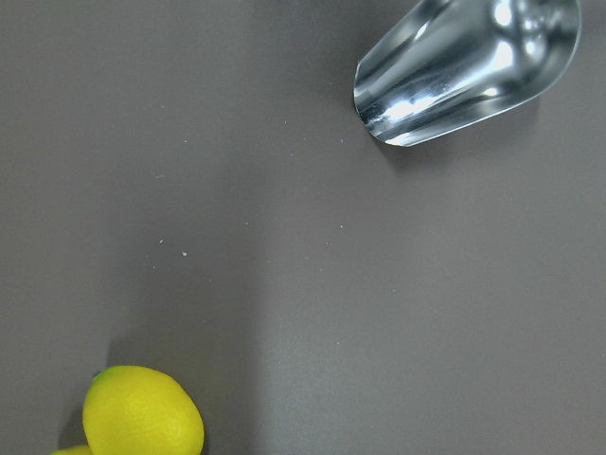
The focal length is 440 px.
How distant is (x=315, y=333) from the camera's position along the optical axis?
0.328 metres

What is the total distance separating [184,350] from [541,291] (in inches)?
10.63

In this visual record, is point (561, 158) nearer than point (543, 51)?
No

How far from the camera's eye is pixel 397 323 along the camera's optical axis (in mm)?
327

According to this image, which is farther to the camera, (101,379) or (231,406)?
(231,406)

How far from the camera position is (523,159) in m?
0.322

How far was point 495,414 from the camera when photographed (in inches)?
12.92

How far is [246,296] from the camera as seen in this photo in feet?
1.075

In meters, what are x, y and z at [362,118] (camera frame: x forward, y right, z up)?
(0.316, 0.042, 0.078)

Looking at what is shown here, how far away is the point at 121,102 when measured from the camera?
324 mm

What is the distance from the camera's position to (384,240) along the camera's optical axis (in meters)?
0.325

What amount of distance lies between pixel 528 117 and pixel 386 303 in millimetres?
172

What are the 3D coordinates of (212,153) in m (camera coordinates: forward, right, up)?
(0.324, -0.068, 0.054)

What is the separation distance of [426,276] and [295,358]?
115mm

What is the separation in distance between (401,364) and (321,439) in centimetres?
8.3

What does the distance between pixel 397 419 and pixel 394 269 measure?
4.45 inches

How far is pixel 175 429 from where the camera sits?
0.284 metres

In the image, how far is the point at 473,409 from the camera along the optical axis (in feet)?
1.077

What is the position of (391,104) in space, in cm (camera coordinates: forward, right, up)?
(30.8, 6.1, 8.5)

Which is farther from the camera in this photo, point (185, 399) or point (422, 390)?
point (422, 390)

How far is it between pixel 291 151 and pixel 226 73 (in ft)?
0.243
